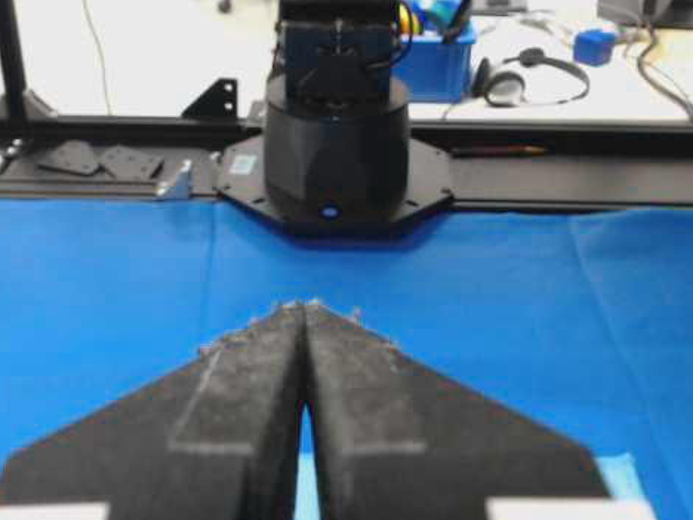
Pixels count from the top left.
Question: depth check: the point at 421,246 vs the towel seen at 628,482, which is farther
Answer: The point at 421,246.

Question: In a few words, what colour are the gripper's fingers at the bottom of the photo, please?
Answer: Mostly black or dark grey

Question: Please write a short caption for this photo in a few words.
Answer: Gripper's view of a robot workbench

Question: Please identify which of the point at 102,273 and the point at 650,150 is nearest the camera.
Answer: The point at 102,273.

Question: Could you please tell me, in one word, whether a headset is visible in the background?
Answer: Yes

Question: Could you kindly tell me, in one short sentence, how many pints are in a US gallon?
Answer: There are eight pints in a US gallon.

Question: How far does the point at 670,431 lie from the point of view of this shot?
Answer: 56.4 centimeters.

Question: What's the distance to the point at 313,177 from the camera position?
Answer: 68.7 centimeters.

